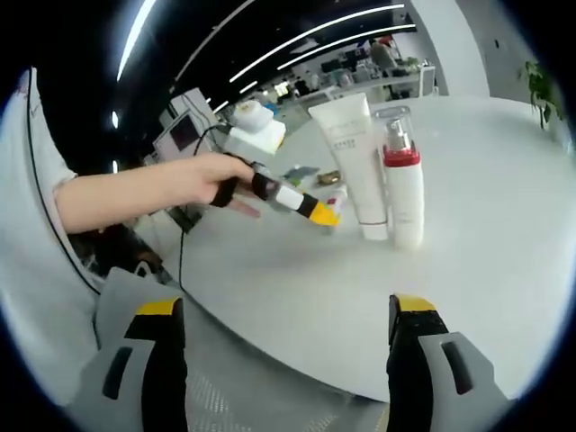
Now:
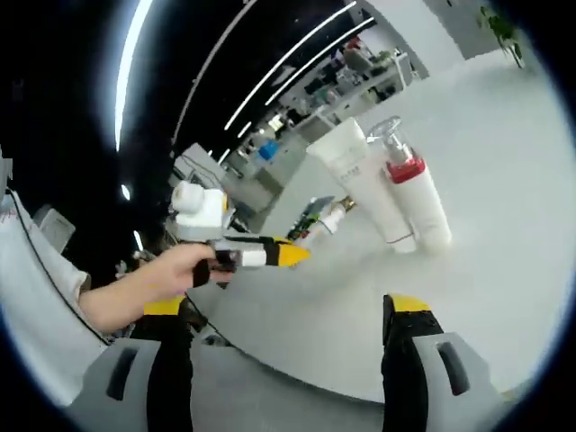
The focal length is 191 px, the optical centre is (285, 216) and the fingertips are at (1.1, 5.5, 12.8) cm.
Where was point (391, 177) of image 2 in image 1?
[383, 159]
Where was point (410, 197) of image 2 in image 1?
[397, 185]
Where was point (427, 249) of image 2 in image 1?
[396, 242]
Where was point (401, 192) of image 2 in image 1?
[390, 177]
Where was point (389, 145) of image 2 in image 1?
[391, 129]
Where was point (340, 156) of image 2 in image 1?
[341, 124]
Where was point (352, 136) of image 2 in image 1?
[358, 110]
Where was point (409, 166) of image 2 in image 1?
[405, 154]
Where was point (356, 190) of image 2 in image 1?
[346, 161]
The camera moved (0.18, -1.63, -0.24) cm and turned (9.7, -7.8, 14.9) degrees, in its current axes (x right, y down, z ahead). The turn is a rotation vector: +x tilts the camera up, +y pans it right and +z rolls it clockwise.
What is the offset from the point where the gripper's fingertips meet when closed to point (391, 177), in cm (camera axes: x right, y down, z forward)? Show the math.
Same point in image 1: (383, 159)
Lens distortion: too large to triangulate
Estimated depth ≈ 15.5 cm
Right of the camera ≈ 9.8 cm
Down from the camera ≈ -3.6 cm
Offset = (right, down, depth) - fingertips = (9.8, -3.6, 15.5) - (1.1, 5.5, 12.8) = (8.7, -9.1, 2.7) cm
Between the fingers? no
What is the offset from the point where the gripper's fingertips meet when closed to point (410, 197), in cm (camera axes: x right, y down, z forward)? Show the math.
Same point in image 1: (397, 185)
Lens distortion: too large to triangulate
Estimated depth ≈ 15.1 cm
Right of the camera ≈ 11.8 cm
Down from the camera ≈ -1.8 cm
Offset = (right, down, depth) - fingertips = (11.8, -1.8, 15.1) - (1.1, 5.5, 12.8) = (10.7, -7.3, 2.3) cm
Between the fingers? no
